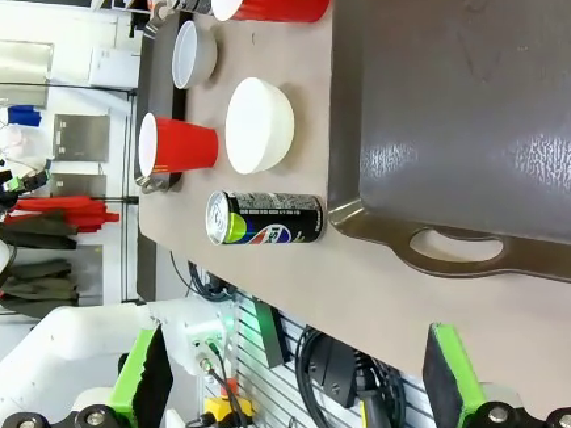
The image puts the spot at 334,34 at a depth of 1.4 feet.
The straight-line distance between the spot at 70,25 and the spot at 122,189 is 4.9 feet.
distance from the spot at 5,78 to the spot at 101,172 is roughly 3.8 feet
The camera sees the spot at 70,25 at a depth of 11.4 feet.
